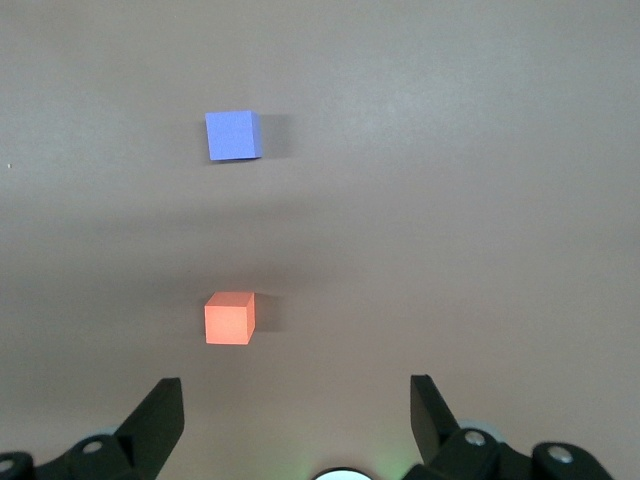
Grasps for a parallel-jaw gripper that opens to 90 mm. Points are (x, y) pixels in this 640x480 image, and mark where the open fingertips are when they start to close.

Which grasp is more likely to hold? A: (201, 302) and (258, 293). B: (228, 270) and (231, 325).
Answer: A

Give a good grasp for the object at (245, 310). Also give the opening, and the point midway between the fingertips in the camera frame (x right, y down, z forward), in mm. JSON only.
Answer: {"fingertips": [[204, 317], [259, 314]], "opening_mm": 86, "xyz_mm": [-139, 114, 592]}

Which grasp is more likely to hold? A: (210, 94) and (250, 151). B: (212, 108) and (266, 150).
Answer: B

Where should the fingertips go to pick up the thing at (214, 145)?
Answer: [[206, 138], [265, 134]]

